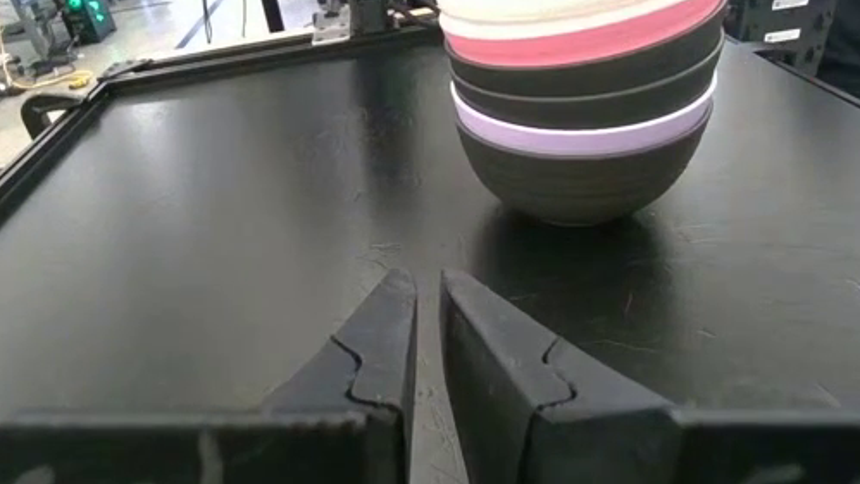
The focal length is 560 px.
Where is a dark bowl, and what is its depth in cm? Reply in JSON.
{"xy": [573, 192], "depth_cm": 30.5}
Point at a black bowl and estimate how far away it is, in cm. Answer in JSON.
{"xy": [626, 71], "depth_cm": 26.2}
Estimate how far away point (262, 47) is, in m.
0.775
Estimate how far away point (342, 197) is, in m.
0.437
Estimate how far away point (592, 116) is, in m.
0.276
